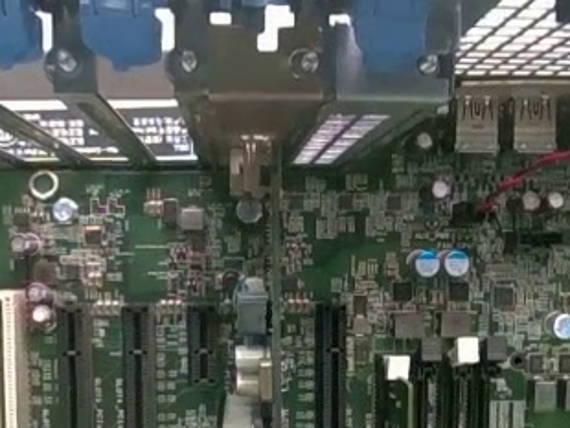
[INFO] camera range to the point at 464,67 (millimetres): 195
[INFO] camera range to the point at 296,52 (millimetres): 124
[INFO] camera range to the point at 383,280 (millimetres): 235
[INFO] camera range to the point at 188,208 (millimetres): 231
